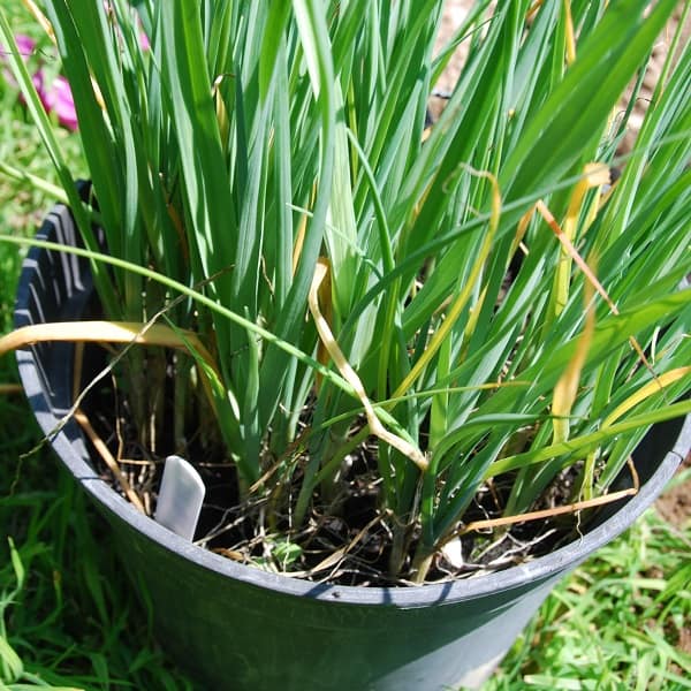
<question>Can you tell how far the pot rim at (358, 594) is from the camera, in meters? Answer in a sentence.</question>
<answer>The distance from the camera to the pot rim at (358, 594) is 0.530 m.</answer>
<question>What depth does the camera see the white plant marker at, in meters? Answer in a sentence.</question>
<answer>Relative to the camera, the white plant marker sits at a depth of 0.550 m.</answer>
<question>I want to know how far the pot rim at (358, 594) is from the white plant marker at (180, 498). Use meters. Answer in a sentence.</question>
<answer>In the real scene, the pot rim at (358, 594) and the white plant marker at (180, 498) are separated by 0.084 m, point to point.</answer>
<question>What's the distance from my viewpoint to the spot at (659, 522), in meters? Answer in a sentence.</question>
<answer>The spot at (659, 522) sits 0.791 m from the camera.</answer>
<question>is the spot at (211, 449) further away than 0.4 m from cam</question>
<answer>Yep</answer>
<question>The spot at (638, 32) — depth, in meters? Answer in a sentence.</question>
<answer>The spot at (638, 32) appears at a camera distance of 0.411 m.</answer>
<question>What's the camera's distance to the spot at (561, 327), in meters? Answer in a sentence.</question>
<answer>The range from the camera to the spot at (561, 327) is 0.517 m.</answer>
